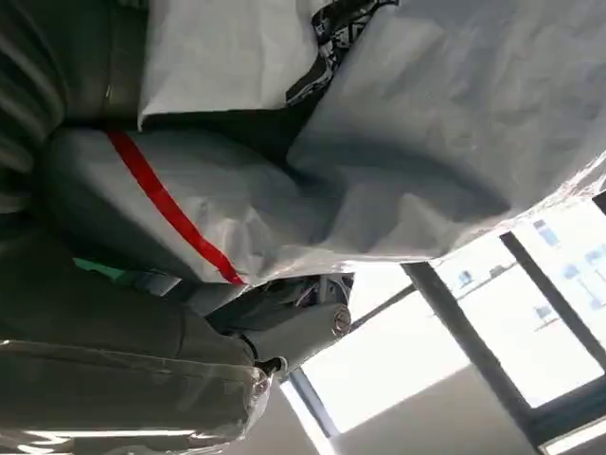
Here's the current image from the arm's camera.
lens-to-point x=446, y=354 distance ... 8.3 feet
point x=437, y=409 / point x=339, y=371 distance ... 2.2 feet
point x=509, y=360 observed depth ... 8.1 feet
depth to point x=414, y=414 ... 8.3 feet
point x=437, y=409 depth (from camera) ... 8.2 feet
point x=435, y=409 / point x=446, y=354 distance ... 1.1 feet
